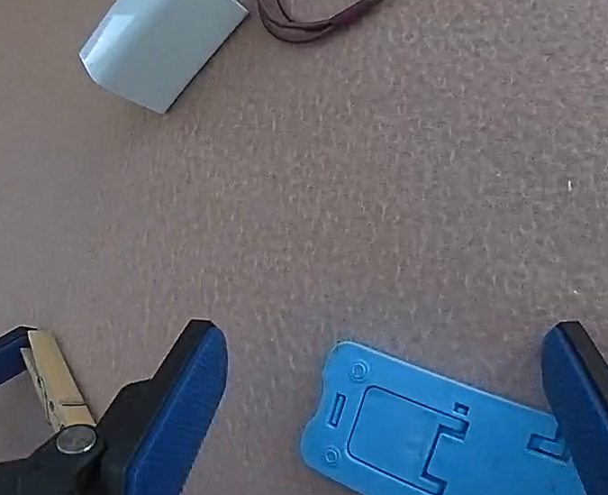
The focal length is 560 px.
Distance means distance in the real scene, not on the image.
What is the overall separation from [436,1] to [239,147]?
74mm

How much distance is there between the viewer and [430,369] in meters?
0.132

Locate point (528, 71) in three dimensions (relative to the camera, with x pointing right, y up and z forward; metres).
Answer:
(0.056, 0.044, 0.126)

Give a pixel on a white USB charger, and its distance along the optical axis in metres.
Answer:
(164, 28), 0.159 metres

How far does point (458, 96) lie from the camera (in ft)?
0.444

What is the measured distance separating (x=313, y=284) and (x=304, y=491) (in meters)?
0.059

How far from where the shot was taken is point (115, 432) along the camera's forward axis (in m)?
0.085

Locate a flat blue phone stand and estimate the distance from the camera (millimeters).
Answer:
(452, 460), 121 millimeters

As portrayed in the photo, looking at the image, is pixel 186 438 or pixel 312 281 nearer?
pixel 186 438

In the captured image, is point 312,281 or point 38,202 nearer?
point 312,281

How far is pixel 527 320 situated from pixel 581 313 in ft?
0.042

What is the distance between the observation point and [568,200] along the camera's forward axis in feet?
0.389

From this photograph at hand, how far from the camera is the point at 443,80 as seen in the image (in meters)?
0.138

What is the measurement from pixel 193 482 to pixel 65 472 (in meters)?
0.101

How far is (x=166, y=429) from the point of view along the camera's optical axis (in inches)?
3.56

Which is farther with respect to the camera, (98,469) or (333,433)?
(333,433)

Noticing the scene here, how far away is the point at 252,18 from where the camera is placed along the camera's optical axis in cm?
17.5

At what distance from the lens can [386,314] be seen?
0.457 ft

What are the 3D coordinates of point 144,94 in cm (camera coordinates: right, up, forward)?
(-5.4, 4.9, 17.5)
